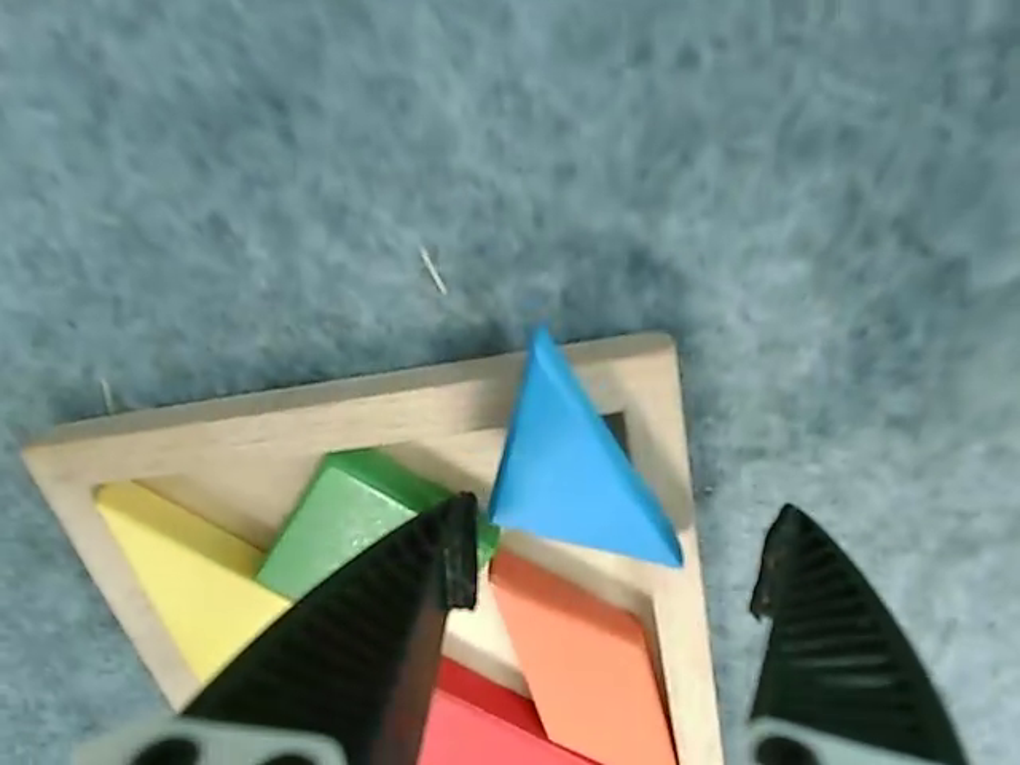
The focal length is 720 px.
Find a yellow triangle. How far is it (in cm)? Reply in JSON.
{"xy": [193, 566], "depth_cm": 14.0}
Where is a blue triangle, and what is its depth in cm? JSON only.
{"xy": [568, 485], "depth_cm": 11.6}
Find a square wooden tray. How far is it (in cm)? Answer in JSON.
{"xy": [235, 458], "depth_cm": 12.9}
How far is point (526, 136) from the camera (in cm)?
10.8
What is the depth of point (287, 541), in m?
0.135
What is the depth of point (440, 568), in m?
0.107
